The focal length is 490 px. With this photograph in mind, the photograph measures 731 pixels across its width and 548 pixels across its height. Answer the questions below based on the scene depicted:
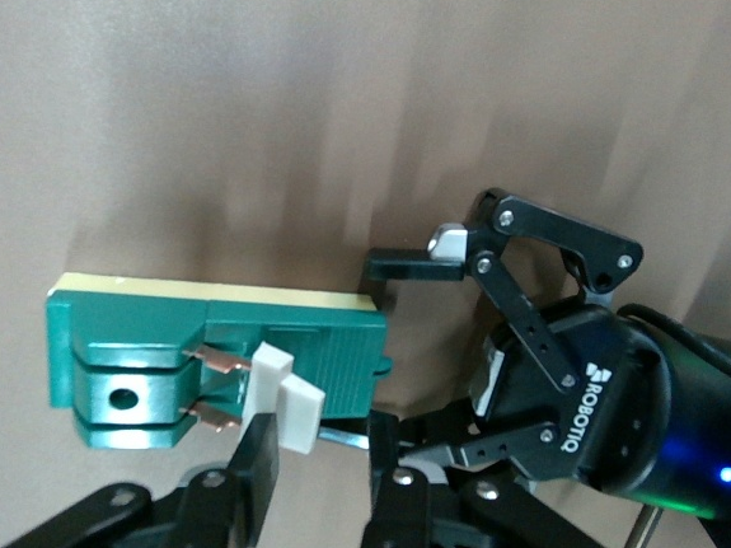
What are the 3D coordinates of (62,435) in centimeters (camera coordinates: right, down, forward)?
(-12.6, 6.7, 20.3)

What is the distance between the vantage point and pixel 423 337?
226 millimetres

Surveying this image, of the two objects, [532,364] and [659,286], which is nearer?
[532,364]

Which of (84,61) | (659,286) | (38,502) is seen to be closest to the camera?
(84,61)

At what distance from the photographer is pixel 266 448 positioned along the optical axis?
0.464 feet

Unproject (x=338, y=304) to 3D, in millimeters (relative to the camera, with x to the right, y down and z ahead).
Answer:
(-11, 12, 196)

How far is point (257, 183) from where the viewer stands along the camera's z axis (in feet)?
0.601

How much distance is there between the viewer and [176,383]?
156 mm

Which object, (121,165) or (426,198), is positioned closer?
(121,165)

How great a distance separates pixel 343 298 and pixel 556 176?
0.105m

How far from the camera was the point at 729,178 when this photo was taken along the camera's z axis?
23.4 centimetres

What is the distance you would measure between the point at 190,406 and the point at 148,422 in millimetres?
15

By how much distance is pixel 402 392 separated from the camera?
0.772 ft

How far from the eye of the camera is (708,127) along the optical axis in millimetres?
221

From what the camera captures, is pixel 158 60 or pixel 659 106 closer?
pixel 158 60

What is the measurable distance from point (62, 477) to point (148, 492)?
0.435 feet

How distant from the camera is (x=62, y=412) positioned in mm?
199

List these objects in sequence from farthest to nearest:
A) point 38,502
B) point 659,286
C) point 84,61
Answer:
point 659,286 > point 38,502 > point 84,61

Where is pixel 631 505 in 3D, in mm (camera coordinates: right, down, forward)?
(168, 146, 312)

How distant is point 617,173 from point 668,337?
0.248 ft

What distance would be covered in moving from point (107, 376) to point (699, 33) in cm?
25.9

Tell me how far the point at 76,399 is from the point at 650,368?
0.655ft

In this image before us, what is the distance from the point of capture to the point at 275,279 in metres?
0.199
